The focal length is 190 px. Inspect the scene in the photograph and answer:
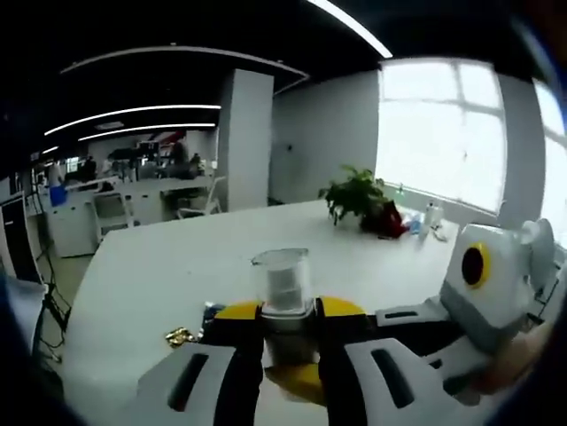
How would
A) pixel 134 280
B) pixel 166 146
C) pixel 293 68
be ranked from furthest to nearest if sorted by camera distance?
pixel 166 146 → pixel 293 68 → pixel 134 280

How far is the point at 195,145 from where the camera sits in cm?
435.9

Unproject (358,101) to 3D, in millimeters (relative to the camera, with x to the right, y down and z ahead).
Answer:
(1029, -1624, 2256)

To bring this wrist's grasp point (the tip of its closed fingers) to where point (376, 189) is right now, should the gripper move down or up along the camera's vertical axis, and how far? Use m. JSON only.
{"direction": "up", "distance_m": 0.181}

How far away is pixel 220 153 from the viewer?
2.910m

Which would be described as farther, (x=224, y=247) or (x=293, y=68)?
(x=293, y=68)

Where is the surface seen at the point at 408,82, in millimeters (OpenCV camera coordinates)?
(1573, -1688, 1613)

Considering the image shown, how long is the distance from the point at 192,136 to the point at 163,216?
3184 millimetres

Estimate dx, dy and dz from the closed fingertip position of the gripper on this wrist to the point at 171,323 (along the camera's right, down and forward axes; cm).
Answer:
(-29.0, 22.6, 22.0)

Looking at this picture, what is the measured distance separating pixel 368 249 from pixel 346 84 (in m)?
2.696

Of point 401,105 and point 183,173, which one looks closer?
point 401,105

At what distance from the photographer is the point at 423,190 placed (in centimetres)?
185.7

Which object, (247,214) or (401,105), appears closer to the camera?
(247,214)

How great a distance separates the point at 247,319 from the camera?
8.3 centimetres

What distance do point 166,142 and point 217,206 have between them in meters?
3.144

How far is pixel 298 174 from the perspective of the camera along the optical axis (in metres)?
3.402

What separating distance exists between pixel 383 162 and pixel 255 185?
2.034 metres

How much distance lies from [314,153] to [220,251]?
8.833ft

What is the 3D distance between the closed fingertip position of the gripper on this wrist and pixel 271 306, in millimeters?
34

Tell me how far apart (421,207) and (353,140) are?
1323 millimetres

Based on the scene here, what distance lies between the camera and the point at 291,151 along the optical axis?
3.435 meters

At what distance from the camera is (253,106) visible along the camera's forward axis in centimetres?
265.0

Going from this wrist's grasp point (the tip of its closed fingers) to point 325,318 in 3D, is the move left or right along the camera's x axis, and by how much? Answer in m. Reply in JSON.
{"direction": "right", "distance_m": 0.021}

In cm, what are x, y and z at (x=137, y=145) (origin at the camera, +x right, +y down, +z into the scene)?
(-379.4, -171.6, 338.7)

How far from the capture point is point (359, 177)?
3.242ft

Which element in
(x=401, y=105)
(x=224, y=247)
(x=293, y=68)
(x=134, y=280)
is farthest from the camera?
(x=293, y=68)

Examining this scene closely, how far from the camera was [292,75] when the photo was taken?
2.974 m
